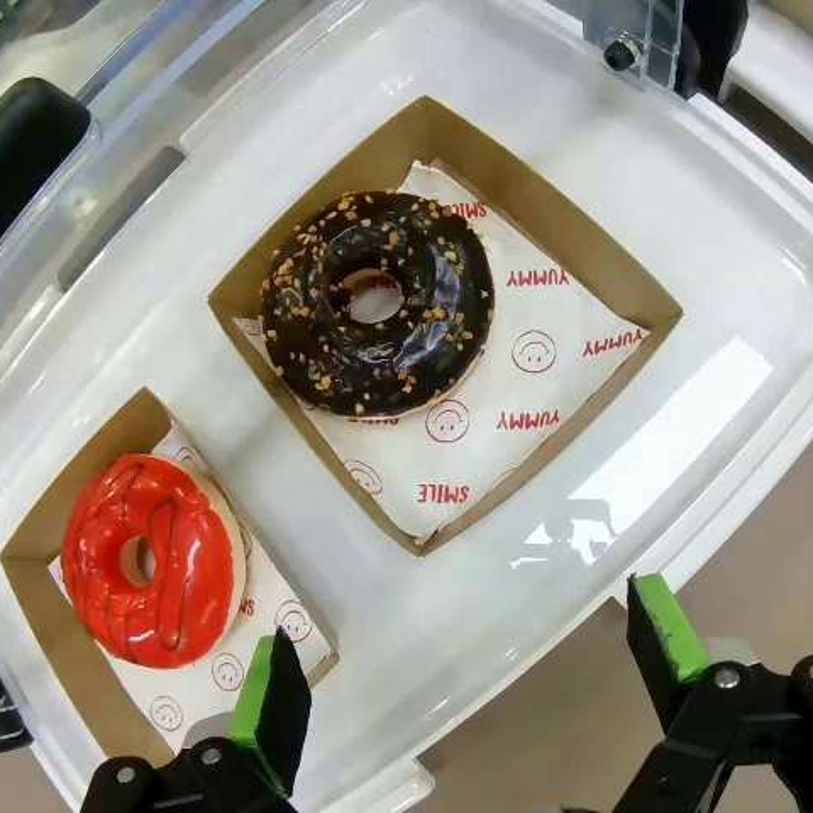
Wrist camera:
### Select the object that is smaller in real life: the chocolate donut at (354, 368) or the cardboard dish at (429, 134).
chocolate donut

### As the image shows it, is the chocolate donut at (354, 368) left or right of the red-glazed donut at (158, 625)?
right

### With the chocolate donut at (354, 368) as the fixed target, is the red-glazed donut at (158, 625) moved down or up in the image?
up

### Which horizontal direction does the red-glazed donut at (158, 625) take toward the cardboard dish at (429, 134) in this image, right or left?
right

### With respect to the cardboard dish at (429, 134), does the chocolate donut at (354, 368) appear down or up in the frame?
down

